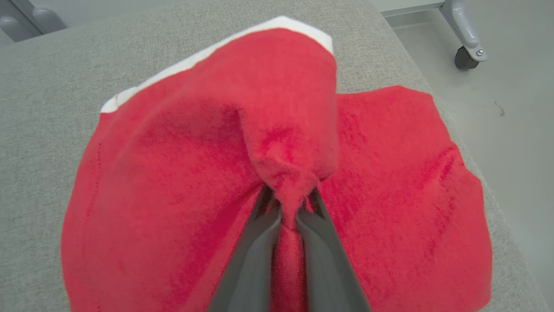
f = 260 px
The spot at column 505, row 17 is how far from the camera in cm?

83.4 centimetres

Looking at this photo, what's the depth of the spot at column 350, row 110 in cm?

20.5 centimetres

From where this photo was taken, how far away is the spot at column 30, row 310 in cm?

16.6 centimetres

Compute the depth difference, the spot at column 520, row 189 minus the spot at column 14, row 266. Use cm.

41.2 centimetres

